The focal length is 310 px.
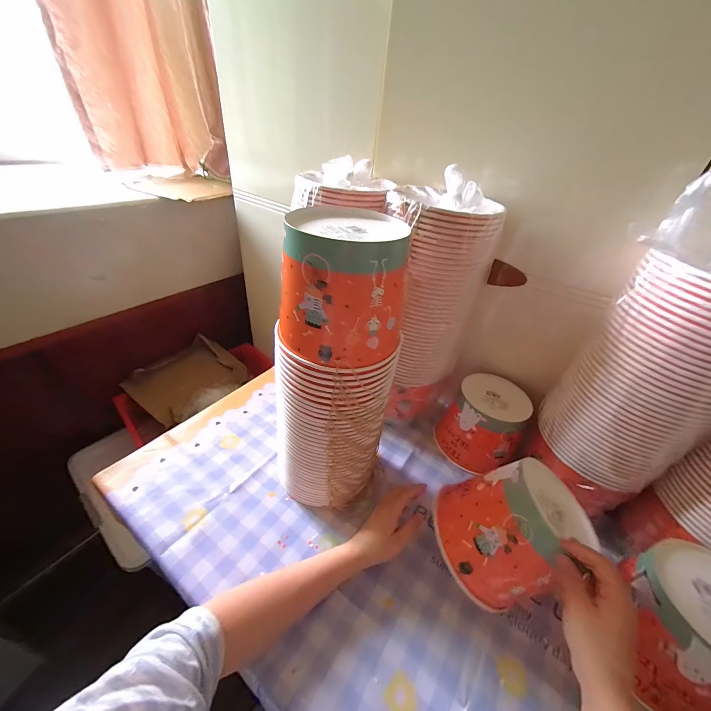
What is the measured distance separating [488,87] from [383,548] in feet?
2.48

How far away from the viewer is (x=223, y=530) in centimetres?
46.2

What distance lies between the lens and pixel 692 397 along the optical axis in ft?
1.13

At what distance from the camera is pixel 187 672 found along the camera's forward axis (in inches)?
10.83

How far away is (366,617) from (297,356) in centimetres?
35.3

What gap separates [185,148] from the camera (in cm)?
122.7

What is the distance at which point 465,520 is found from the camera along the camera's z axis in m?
0.40

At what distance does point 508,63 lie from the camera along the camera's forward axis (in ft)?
1.67

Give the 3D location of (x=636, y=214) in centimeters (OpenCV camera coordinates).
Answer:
(47.3, -23.8, 52.1)

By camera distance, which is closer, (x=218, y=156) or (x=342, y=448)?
(x=342, y=448)

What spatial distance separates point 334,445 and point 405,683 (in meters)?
0.28

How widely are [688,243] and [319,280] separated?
0.42m

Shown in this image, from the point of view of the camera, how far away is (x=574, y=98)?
0.51m

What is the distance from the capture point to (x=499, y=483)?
39.7 centimetres

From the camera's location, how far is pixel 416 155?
59.6cm

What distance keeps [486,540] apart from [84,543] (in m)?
1.24

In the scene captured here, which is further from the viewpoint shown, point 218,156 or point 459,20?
point 218,156

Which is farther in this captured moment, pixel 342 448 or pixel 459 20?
pixel 459 20

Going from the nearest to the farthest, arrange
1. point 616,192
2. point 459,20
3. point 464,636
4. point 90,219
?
point 464,636
point 459,20
point 616,192
point 90,219

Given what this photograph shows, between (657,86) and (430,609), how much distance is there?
2.701 feet

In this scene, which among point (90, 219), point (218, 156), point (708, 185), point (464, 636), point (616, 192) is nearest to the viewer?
point (708, 185)

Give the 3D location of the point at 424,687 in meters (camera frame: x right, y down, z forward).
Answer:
(0.080, 0.386, 0.360)

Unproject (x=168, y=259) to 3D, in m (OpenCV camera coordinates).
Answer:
(-0.582, -0.298, 0.964)
